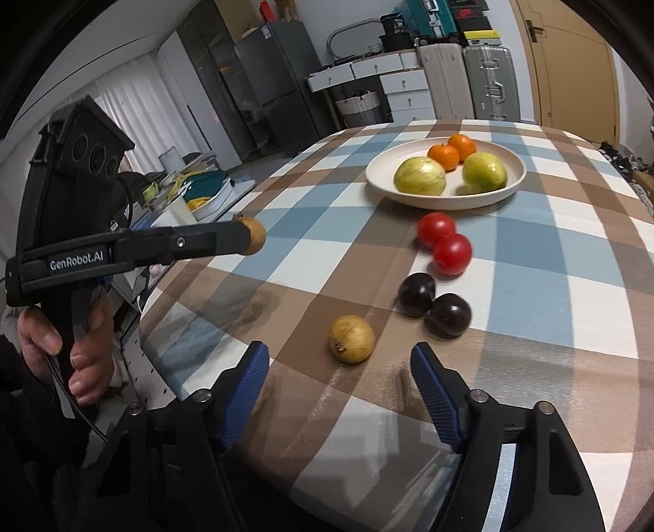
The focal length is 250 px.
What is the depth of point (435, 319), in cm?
13.9
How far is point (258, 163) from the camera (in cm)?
270.6
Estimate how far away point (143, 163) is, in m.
2.253
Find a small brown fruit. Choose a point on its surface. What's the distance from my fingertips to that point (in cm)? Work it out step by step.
Where the fingertips would meet: pixel (340, 353), depth ≈ 12.9 cm
Small brown fruit: pixel (350, 337), depth ≈ 13.8 cm
Ahead = object depth - fingertip depth = 13.8 - 12.9 = 0.9 cm
Right of the fingertips ≈ 0.6 cm
Down from the fingertips ≈ -0.7 cm
Distance = √(ahead² + right² + down²) = √(0.9² + 0.6² + (-0.7)²) = 1.3 cm
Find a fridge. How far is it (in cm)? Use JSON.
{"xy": [298, 120], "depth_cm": 196.5}
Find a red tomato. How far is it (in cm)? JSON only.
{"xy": [453, 252], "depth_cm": 15.8}
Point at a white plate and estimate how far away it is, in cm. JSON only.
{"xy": [380, 172], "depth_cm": 30.1}
